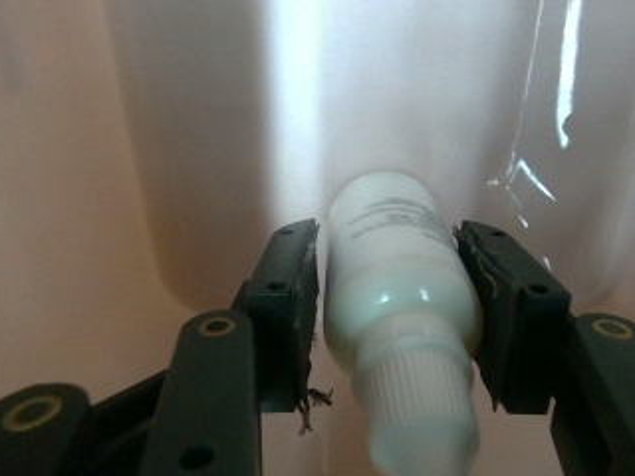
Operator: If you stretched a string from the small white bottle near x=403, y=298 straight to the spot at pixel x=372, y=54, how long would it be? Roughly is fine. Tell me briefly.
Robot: roughly 64 mm
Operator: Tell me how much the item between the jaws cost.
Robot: Can't tell from the photo.
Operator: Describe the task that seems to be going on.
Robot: The gripper seems to be picking up or placing a white bottle in a pale, shiny container.
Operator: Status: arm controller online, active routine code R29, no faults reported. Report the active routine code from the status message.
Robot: The active routine code is R29.
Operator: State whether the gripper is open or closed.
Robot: Partly open, around a bottle.
